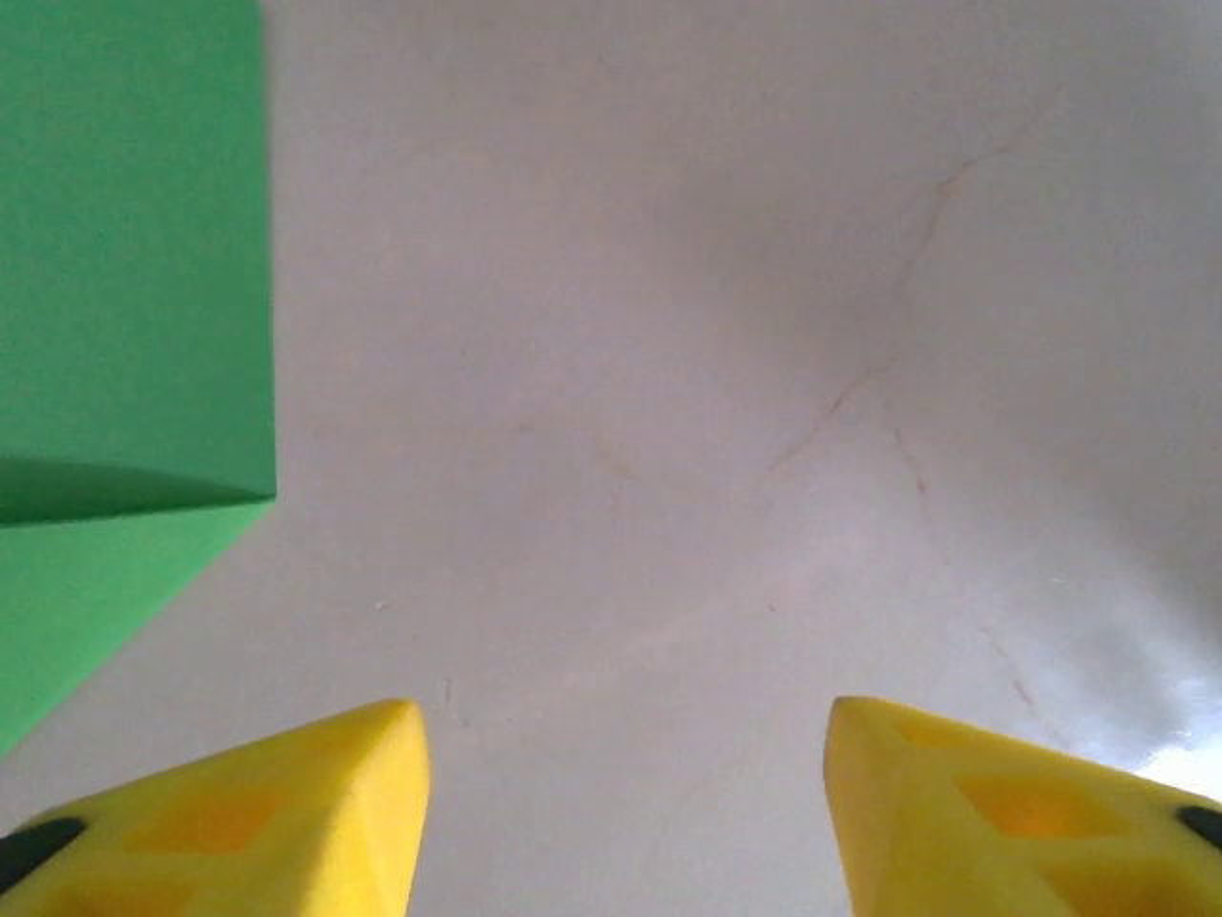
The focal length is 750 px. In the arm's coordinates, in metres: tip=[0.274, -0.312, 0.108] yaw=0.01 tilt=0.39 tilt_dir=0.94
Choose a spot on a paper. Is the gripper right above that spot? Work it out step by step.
Paper: pixel (115, 287)
Going straight down, the gripper lands at: (532, 550)
Error right in the image ≈ -0.084 m
Error up in the image ≈ 0.062 m
Image right, in the arm's axes = (cos(yaw), sin(yaw)) = (cos(0.01), sin(0.01)) = (1.000, 0.010)
Image up, in the arm's axes = (-sin(yaw), cos(yaw)) = (-0.010, 1.000)
Move = error right × image right + error up × image up = -0.084 × (1.000, 0.010) + 0.062 × (-0.010, 1.000) = (-0.085, 0.061) m
New position = tip + move = (0.274, -0.312) + (-0.085, 0.061) = (0.189, -0.251) m
Length of the move = √((-0.085)² + 0.061²) = 0.105 m
Lined up (within 0.02 m)? 0.105 ≥ 0.02, so no
